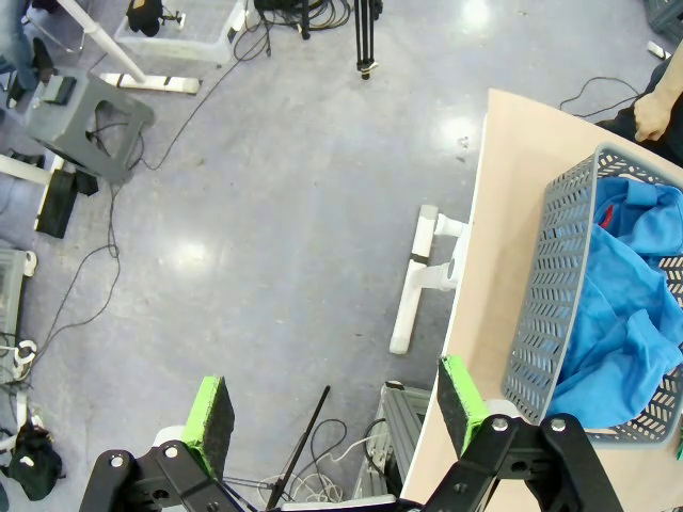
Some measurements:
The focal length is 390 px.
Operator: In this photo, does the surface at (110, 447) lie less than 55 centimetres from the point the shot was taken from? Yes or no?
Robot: no
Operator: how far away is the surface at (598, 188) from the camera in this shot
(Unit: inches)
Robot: Its depth is about 15.1 inches.
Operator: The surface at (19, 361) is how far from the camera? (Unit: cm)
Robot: Around 126.1 centimetres.
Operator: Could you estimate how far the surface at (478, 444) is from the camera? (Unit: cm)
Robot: That's 9.1 centimetres.
